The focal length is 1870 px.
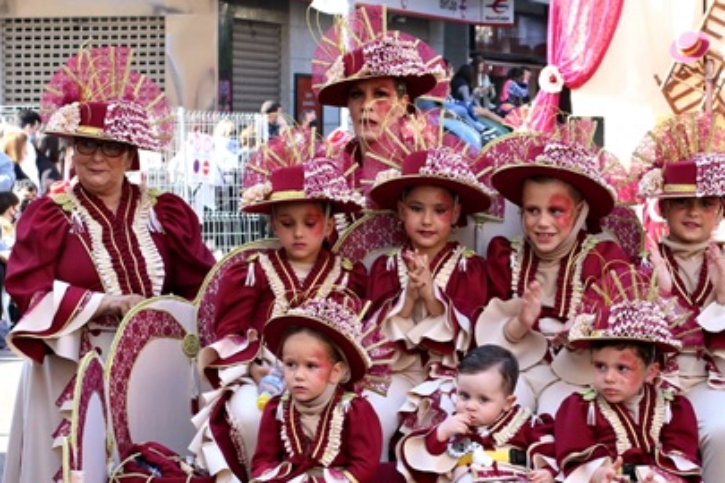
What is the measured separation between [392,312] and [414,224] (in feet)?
1.07

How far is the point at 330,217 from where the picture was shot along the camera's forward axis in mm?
6696

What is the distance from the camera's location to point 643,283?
6.10m

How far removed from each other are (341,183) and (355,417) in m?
0.96

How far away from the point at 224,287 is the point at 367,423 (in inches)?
34.9

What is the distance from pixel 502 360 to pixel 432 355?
1.78 ft

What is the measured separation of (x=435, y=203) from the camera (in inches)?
261

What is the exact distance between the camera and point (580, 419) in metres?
5.92

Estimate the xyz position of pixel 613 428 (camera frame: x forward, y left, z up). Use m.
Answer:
(5.89, -0.80, -0.59)

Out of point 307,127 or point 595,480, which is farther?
point 307,127

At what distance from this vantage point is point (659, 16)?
17653mm

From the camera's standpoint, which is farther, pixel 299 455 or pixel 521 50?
pixel 521 50

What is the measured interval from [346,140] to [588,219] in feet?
3.48

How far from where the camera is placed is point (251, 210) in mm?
6660

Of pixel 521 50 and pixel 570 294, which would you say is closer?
pixel 570 294

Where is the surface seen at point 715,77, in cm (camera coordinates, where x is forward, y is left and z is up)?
(1693, -322, 150)

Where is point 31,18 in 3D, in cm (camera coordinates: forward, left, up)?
(2586, 452, 305)

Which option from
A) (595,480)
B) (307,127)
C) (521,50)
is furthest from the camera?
(521,50)

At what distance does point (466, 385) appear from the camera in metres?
6.03

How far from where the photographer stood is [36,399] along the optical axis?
650cm

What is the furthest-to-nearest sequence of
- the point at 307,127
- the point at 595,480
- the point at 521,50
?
the point at 521,50 > the point at 307,127 > the point at 595,480

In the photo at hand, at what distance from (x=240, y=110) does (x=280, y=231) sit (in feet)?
63.8

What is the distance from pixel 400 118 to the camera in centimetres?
706
